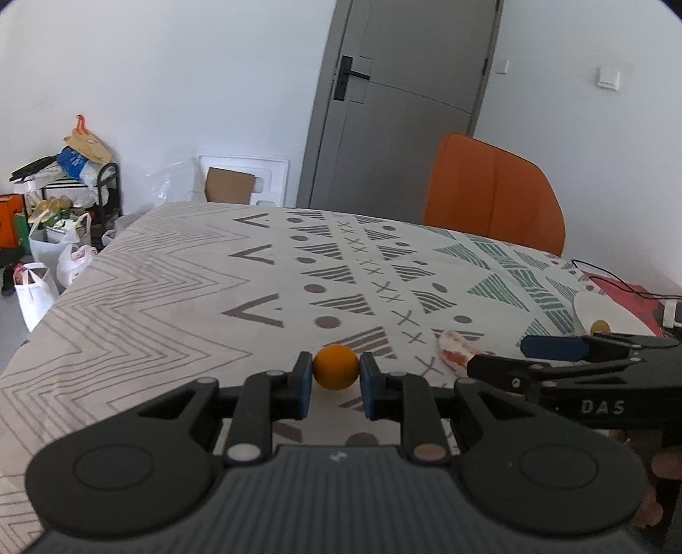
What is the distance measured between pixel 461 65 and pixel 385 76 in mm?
449

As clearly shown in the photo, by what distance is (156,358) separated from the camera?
0.546 ft

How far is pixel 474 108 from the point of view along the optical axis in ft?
4.716

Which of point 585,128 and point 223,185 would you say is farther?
point 223,185

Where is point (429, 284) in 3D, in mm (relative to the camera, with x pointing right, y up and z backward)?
(89, 0, -302)

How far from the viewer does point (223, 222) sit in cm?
34.0

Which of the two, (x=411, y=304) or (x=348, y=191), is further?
(x=348, y=191)

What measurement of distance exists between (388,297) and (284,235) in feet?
0.451

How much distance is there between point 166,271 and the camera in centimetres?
24.4

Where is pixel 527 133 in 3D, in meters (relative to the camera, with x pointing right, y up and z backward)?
(0.848, 0.677, -1.115)

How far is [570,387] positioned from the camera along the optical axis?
105 mm

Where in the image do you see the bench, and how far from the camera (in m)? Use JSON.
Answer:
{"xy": [170, 298], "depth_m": 0.215}

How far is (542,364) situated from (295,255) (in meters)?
0.235

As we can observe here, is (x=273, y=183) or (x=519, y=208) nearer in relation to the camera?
(x=519, y=208)

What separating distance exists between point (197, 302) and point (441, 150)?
0.628 meters

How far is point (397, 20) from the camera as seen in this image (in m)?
1.132

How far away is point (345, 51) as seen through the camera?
3.958 feet

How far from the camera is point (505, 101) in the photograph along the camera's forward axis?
4.024 feet
